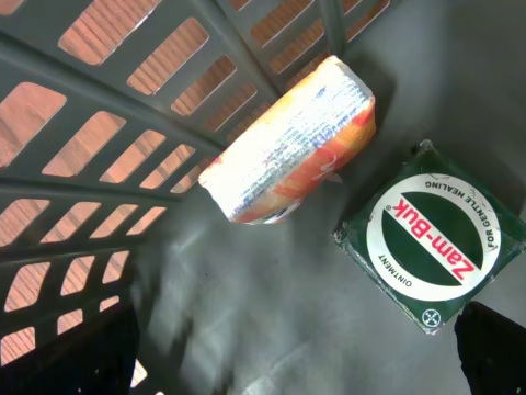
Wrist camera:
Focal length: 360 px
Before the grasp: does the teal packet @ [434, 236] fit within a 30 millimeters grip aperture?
No.

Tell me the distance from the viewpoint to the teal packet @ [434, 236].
6.1 inches.

